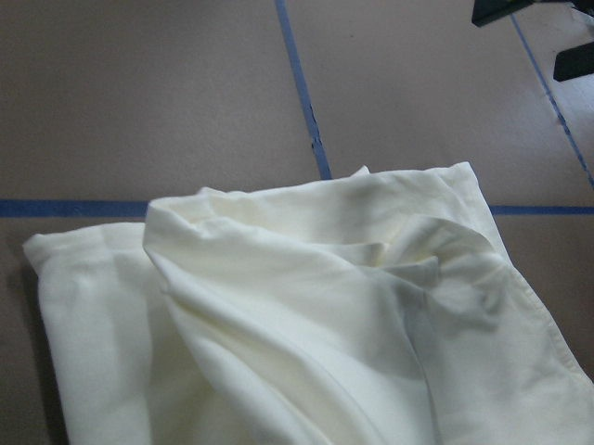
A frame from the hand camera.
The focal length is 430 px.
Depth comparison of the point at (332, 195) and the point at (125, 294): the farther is the point at (332, 195).
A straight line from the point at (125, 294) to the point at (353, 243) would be 15 centimeters long.
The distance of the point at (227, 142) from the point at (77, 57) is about 10 centimeters.
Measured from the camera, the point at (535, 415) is 31 centimeters away.
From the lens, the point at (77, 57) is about 26 centimeters away.
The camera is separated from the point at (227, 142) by 28 centimeters.
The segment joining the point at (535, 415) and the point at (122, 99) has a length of 35 centimeters.
